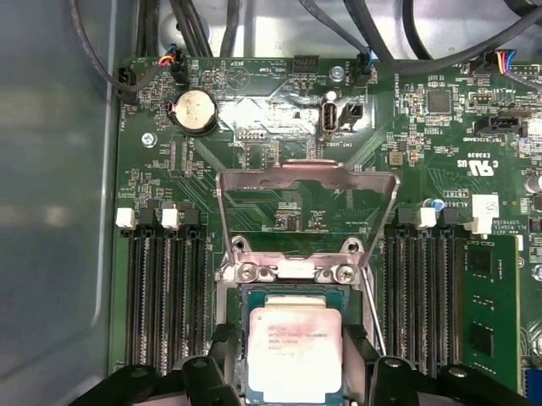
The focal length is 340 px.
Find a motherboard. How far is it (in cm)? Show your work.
Location: (443, 147)
Edge pixels: (326, 318), (339, 59)
Apparent size = √((339 - 326)² + (318 - 59)²) = 259 px
True size ≈ 12.9 cm
Distance = focal length × true size / apparent size = 340 × 12.9 / 259 = 16.9 cm
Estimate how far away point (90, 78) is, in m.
0.148
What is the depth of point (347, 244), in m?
0.163
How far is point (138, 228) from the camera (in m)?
0.156
